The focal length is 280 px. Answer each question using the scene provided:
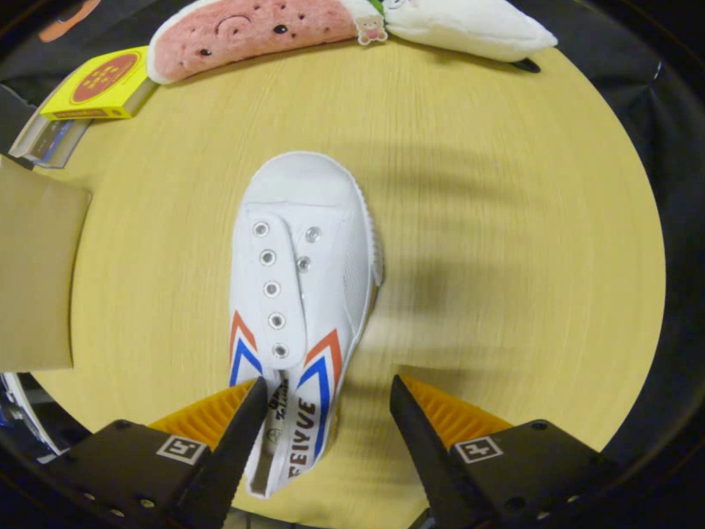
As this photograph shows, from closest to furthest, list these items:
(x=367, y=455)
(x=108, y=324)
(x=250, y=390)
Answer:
(x=250, y=390)
(x=367, y=455)
(x=108, y=324)

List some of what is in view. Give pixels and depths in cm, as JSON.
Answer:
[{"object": "counter", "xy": [509, 206], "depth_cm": 18.9}, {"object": "white shoe", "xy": [295, 291], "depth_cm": 13.8}]

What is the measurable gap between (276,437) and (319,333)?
0.083 metres

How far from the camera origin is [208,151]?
215 mm

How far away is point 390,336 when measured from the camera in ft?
0.567

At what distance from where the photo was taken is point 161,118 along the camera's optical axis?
0.774 ft

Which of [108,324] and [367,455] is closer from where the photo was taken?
[367,455]

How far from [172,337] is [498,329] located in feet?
0.809

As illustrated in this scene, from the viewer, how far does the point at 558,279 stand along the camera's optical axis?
0.573ft

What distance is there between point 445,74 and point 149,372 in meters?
0.450

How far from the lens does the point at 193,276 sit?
18.9 cm

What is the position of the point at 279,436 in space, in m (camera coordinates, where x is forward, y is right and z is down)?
(0.127, -0.041, 0.116)

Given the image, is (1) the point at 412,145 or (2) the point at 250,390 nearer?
(2) the point at 250,390

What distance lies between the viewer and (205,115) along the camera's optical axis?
0.748 ft

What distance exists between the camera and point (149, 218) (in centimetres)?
20.4

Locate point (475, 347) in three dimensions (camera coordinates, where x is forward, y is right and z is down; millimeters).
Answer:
(168, 85, 65)

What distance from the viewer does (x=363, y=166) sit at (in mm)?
200

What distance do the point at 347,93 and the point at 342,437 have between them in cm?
33.7
